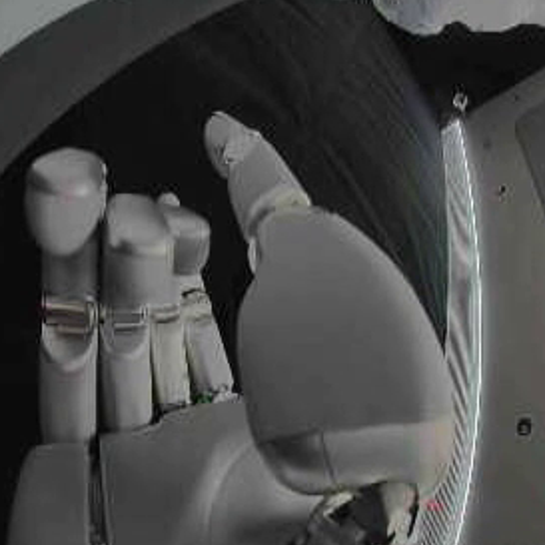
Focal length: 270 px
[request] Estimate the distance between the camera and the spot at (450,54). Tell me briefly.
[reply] Somewhere near 197.1 centimeters.
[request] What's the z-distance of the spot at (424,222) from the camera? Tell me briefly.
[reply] 153.8 centimeters from the camera.
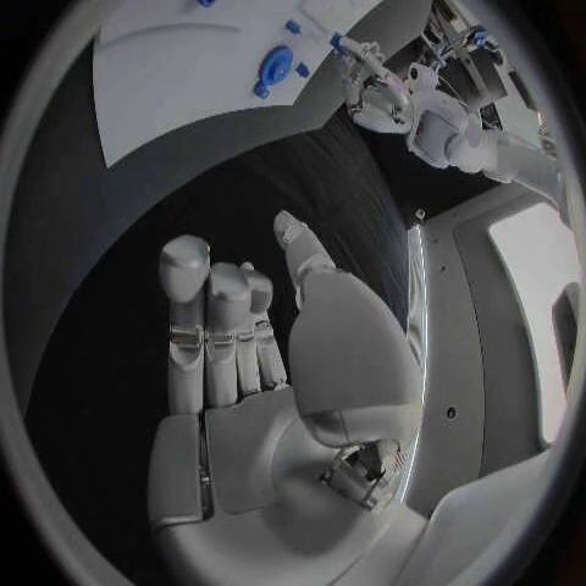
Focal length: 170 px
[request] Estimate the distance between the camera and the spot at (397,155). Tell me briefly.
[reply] Somewhere near 185.9 centimeters.
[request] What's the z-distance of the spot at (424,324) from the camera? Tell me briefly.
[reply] 135.2 centimeters from the camera.
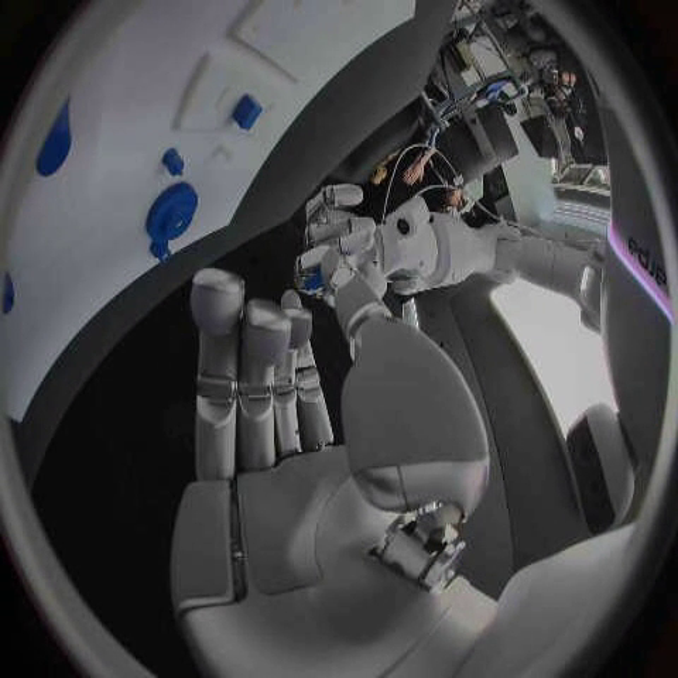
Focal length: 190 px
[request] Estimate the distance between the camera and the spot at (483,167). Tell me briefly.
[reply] Somewhere near 70.1 centimeters.
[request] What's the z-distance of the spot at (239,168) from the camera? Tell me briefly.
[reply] 19.3 centimeters from the camera.
